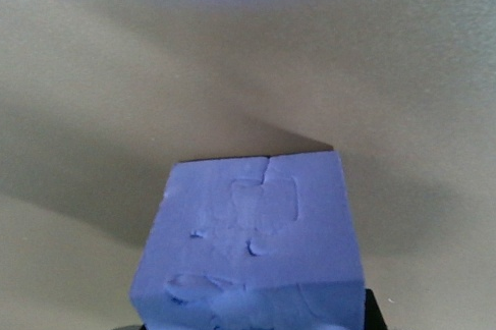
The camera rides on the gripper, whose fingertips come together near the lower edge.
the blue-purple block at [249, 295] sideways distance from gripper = Left: 0.1 inches.
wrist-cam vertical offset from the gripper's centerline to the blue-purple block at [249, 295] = Up: 1.3 inches.
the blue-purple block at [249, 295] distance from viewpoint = 4.2 inches.
